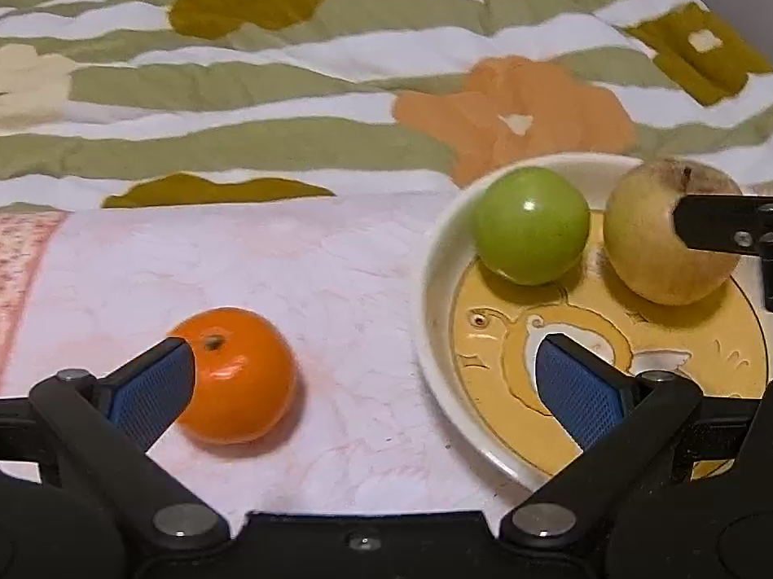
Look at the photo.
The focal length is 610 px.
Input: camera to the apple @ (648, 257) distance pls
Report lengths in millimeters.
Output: Approximately 250 mm
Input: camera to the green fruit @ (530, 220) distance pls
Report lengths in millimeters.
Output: Approximately 268 mm
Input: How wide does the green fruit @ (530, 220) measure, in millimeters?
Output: Approximately 55 mm
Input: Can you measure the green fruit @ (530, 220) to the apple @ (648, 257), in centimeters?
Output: Approximately 5.7 cm
